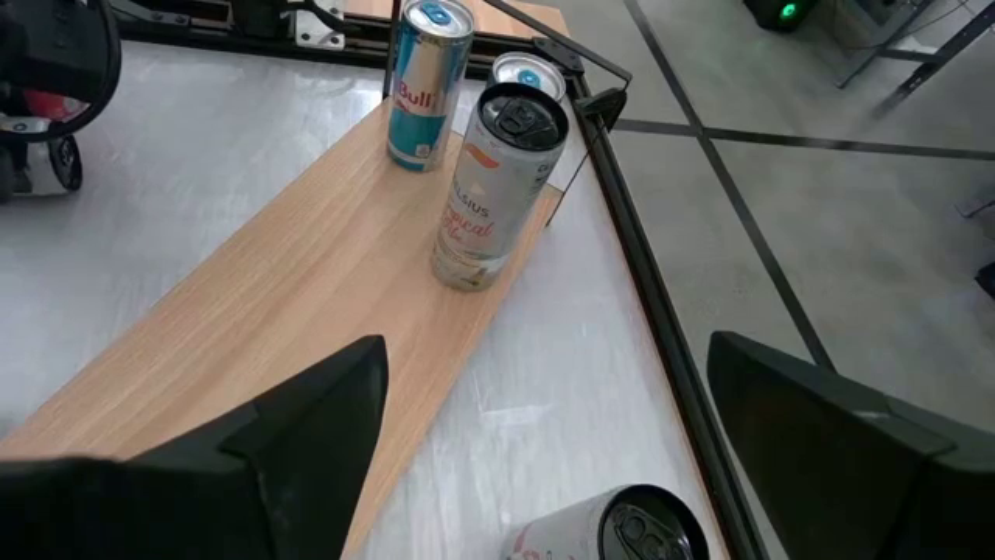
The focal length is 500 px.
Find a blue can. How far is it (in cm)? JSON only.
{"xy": [417, 84], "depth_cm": 36.3}
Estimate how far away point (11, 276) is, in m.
0.355
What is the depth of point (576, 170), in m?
0.581
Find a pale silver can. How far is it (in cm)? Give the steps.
Pixel: (490, 187)
Opposite edges: (454, 174), (536, 199)
Size in the image = sqrt((536 - 454)^2 + (199 - 174)^2) = 86 px
Real size ≈ 5.2 cm
Depth = focal length * real size / size in the image = 500 * 5.2 / 86 = 30.2 cm
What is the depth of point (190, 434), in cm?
6.5
